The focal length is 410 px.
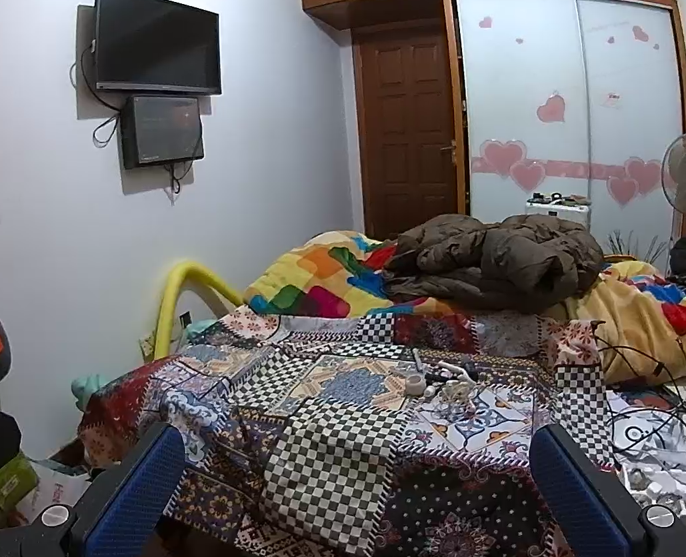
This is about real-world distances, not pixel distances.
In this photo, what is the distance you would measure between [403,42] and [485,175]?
56.55 inches

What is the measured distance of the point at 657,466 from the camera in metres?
0.51

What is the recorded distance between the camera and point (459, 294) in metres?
0.95

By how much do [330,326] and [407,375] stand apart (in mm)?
372

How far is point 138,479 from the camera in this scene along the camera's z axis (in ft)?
0.28

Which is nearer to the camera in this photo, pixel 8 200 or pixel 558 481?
pixel 558 481

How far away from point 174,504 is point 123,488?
66.3 cm

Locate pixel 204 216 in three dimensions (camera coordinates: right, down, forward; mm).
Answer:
(-659, -304, 1871)

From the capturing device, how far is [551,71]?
207.3 cm

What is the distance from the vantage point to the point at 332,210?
317.7cm

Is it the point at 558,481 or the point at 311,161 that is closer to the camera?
the point at 558,481

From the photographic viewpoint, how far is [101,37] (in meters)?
1.11

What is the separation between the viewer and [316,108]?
9.276 ft

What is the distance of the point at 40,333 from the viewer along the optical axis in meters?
1.10

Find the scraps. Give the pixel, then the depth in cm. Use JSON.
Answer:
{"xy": [443, 386], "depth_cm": 70.5}

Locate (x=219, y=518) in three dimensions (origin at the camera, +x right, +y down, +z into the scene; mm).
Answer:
(-216, 407, 597)

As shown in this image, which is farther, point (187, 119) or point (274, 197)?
point (274, 197)

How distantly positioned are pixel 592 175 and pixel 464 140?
0.84 metres

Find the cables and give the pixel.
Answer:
(645, 408)
